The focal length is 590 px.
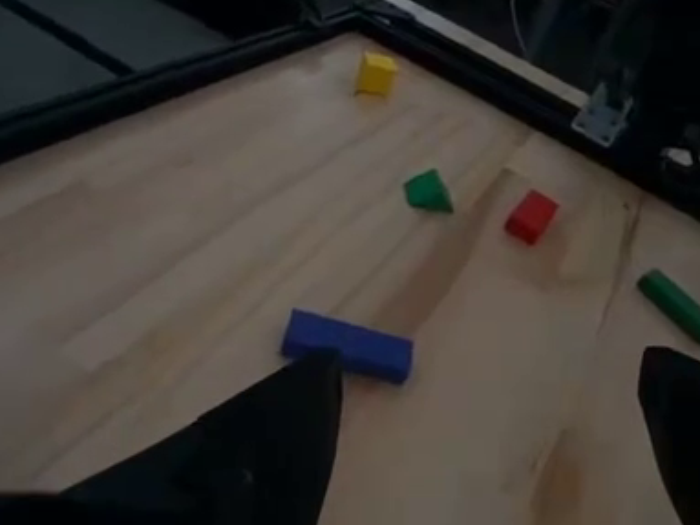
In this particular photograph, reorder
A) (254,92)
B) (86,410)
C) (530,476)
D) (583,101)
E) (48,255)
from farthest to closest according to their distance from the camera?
(583,101) > (254,92) > (48,255) > (530,476) > (86,410)

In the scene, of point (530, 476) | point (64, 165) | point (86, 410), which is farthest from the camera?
point (64, 165)

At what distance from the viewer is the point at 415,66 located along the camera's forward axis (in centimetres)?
69.4

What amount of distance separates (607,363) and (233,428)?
392mm

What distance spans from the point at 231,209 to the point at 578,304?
271 millimetres

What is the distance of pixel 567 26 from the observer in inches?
118.36

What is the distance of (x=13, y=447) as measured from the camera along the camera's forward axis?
0.28 metres

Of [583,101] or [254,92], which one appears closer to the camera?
[254,92]

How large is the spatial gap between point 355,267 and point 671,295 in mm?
272

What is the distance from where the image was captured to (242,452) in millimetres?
70

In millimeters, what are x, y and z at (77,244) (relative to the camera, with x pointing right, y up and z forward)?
(-158, 10, 376)

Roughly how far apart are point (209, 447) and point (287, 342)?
0.27m

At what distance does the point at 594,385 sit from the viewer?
0.39 meters

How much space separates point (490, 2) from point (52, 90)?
240.4 cm

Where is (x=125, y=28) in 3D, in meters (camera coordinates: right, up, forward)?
(-0.808, 0.855, 2.323)

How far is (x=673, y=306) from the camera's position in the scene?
46.3 centimetres

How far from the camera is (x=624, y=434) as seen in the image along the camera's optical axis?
362 mm

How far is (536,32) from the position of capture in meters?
2.98

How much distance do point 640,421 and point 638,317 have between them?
0.11m

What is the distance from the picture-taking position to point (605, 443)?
354 millimetres

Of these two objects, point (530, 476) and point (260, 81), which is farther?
point (260, 81)

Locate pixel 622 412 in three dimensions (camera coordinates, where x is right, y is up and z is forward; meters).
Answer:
(0.184, -0.102, 0.375)

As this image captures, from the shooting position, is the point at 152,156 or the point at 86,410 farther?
the point at 152,156
